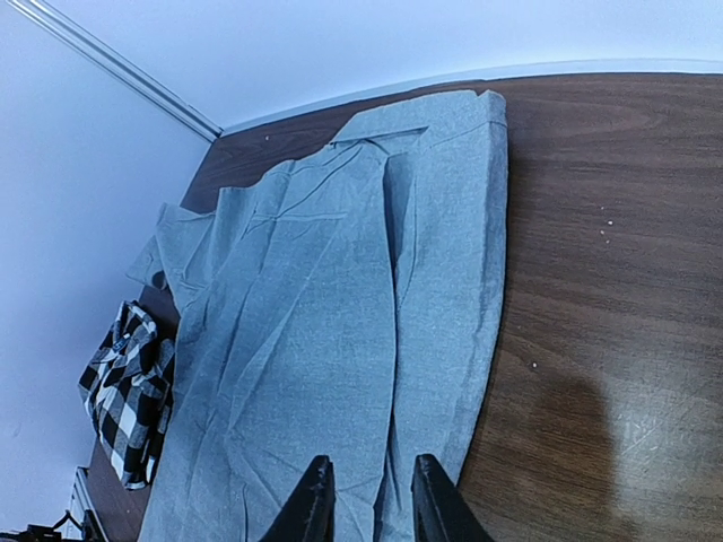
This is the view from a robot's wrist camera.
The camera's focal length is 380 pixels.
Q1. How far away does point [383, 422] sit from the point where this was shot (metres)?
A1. 0.234 metres.

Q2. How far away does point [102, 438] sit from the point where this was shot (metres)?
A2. 0.401 metres.

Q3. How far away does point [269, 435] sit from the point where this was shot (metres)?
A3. 0.291 metres.

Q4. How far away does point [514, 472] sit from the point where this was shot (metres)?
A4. 0.184 metres.

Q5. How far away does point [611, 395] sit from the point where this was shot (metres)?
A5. 0.170 metres.

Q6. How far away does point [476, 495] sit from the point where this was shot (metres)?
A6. 0.190 metres.

